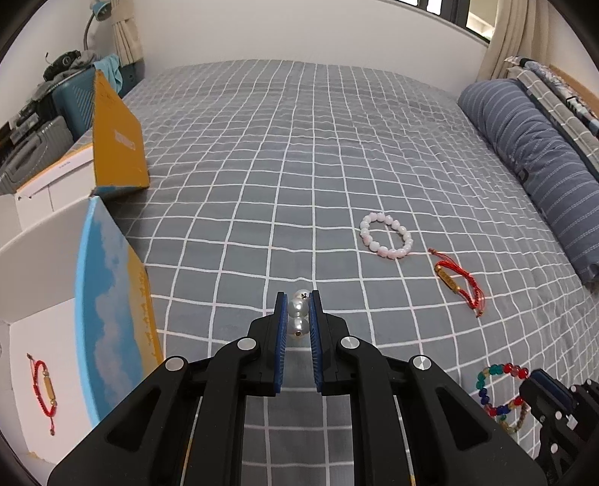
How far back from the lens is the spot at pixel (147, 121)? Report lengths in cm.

50.1 cm

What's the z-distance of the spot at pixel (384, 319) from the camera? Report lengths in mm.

207 mm

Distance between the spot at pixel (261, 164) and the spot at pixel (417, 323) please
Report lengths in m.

0.318 m

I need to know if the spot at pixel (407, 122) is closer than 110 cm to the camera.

yes

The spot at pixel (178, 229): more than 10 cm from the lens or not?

yes

